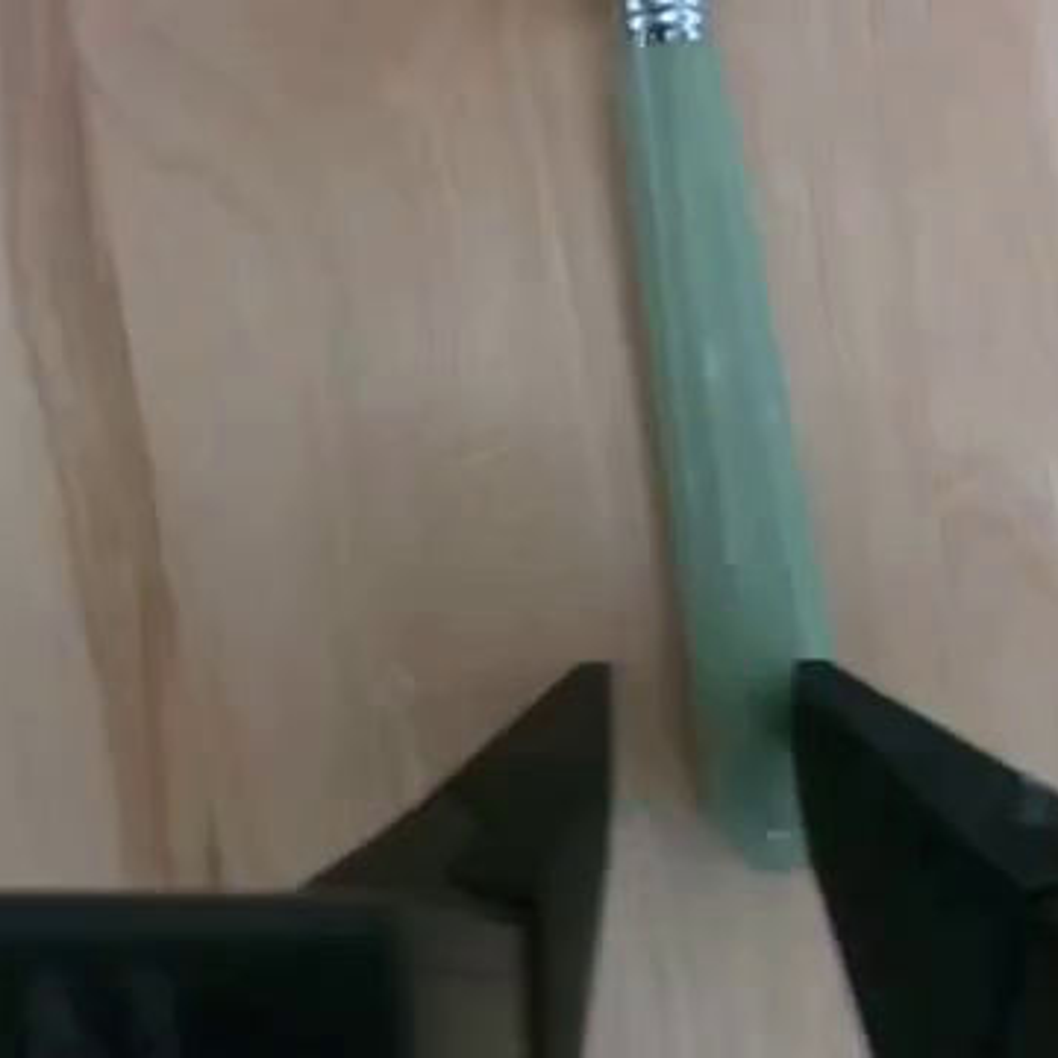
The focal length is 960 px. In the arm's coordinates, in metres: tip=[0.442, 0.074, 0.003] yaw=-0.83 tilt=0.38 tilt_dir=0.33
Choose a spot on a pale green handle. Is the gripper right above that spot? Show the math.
Pale green handle: pixel (747, 771)
Spot straight below the gripper: (690, 683)
Error right in the image ≈ 0.007 m
Error up in the image ≈ -0.010 m
Image right, in the arm's axes = (cos(yaw), sin(yaw)) = (cos(-0.83), sin(-0.83)) = (0.675, -0.738)
Image up, in the arm's axes = (-sin(yaw), cos(yaw)) = (0.738, 0.675)
Move = error right × image right + error up × image up = 0.007 × (0.675, -0.738) + (-0.010) × (0.738, 0.675) = (-0.003, -0.012) m
New position = tip + move = (0.442, 0.074) + (-0.003, -0.012) = (0.439, 0.062) m
Distance to move = √((-0.003)² + (-0.012)²) = 0.012 m
Lined up (within 0.02 m)? 0.012 < 0.02, so yes
